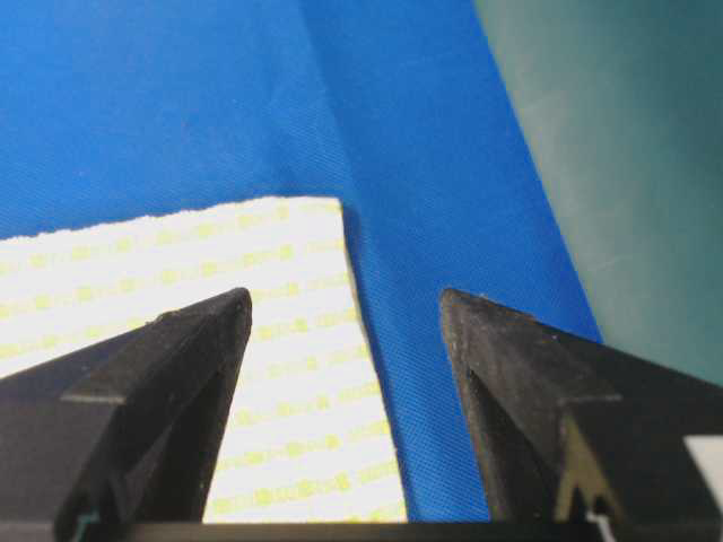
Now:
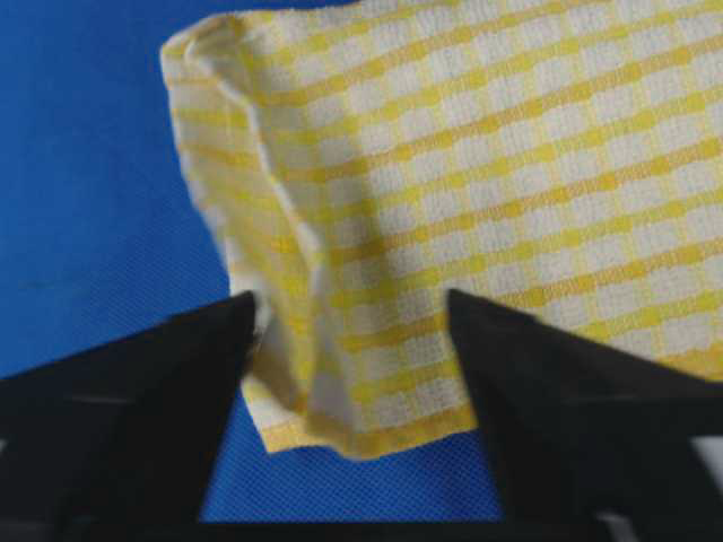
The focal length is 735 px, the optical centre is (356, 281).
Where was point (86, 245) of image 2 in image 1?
out of view
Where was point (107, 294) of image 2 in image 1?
out of view
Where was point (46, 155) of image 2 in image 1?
out of view
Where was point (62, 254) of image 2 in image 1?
out of view
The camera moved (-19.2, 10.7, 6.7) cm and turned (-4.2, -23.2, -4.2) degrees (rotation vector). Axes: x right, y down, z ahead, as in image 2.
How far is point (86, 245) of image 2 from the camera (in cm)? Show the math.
Same point in image 1: out of view, so can't triangulate
Estimated depth ≈ 24.0 cm
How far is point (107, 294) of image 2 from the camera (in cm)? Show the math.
Same point in image 1: out of view, so can't triangulate
Estimated depth ≈ 23.4 cm
